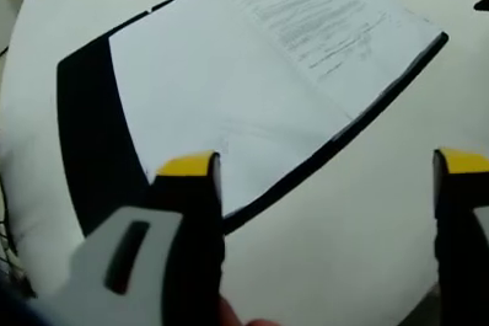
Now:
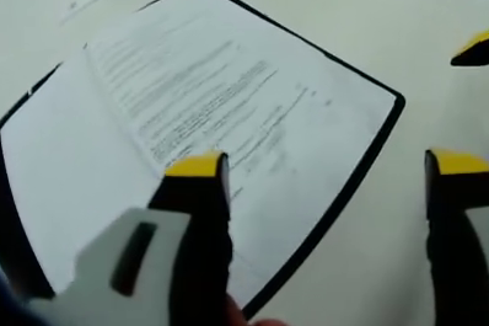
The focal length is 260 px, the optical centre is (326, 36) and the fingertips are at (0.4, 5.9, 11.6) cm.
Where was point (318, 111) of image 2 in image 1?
[393, 28]
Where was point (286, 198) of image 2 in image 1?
[371, 71]
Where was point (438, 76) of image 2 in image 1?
[472, 29]
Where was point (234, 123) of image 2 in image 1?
[336, 29]
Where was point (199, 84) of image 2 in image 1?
[313, 7]
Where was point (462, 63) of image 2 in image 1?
[483, 8]
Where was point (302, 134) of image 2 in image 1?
[382, 39]
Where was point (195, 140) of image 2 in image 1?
[311, 35]
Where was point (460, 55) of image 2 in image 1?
[480, 2]
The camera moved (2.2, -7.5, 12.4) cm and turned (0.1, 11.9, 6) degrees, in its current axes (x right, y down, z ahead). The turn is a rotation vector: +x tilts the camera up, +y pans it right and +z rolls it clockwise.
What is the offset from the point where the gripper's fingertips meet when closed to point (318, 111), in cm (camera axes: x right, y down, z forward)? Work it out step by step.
In image 1: (393, 28)
Lens distortion: small
Without the rotation = (393, 28) rotated by (-0.1, -11.9, -6) degrees = (337, 25)
Parallax in y = 25 - 111 = -86 px
Pixels from centre = 25 - 36 = -11 px
Depth = (focal length · move down - pixels from centre · move ahead) / parallax = (260 · (-7.5) - (-11) · 12.4) / (-86) = (-1950 - (-136.4)) / (-86) = -1813.6 / (-86) = 21.1 cm
Right of the camera ≈ -0.6 cm
Down from the camera ≈ 6.3 cm
From the fingertips = (right, down, depth) - fingertips = (-0.6, 6.3, 21.1) - (0.4, 5.9, 11.6) = (-1.0, 0.4, 9.5) cm
Is that point where the fingertips would close? no
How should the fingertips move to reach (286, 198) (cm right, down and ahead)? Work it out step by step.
In image 1: (371, 71)
Lens distortion: too large to triangulate
Depth by eye ≈ 15.0 cm
Right of the camera ≈ -2.7 cm
Down from the camera ≈ 11.1 cm
From the fingertips = (right, down, depth) - fingertips = (-2.7, 11.1, 15.0) - (0.4, 5.9, 11.6) = (-3.1, 5.2, 3.4) cm
Is that point where the fingertips would close? no
